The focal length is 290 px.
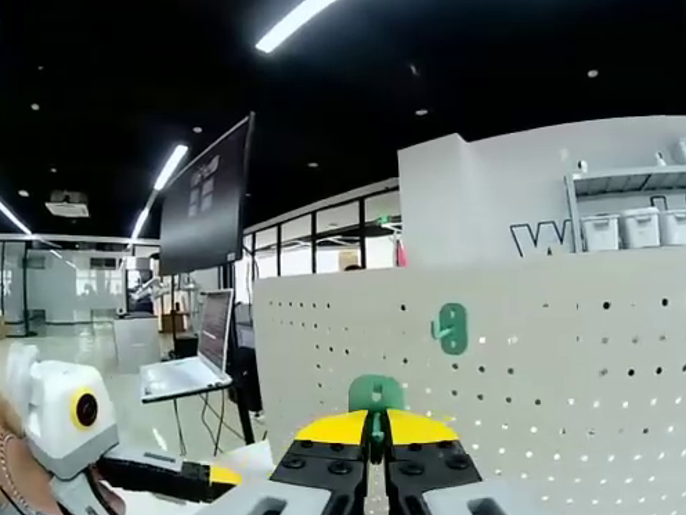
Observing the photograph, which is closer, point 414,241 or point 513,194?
point 513,194

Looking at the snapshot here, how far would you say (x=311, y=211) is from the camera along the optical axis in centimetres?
484.3

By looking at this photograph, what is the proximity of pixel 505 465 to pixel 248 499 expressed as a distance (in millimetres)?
249

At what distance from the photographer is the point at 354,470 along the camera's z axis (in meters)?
0.061

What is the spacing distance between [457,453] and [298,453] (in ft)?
0.153

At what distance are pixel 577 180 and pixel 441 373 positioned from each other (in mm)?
2153

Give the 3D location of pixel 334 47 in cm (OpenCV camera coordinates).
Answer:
(-11.1, -160.7, 182.5)

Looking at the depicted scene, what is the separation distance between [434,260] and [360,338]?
2546 mm

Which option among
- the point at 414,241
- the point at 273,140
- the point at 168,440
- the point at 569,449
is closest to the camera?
the point at 569,449

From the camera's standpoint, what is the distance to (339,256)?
14.452ft

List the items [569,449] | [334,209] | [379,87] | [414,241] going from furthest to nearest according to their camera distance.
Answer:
[334,209] > [414,241] > [379,87] > [569,449]

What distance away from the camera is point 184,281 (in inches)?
169.39

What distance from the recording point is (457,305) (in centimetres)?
23.1

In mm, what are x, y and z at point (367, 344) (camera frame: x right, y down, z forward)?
(25, 91, 297)

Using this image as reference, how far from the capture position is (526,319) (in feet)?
0.619

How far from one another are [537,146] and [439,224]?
4.184 feet

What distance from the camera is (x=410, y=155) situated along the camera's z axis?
9.803 feet

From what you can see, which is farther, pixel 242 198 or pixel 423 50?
pixel 423 50

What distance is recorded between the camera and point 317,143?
3.194 m

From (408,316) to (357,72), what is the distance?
244.0 centimetres

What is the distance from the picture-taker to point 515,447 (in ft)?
0.582

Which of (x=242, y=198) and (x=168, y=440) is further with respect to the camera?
(x=168, y=440)

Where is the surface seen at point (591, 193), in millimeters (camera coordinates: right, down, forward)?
(2006, -574, 1719)
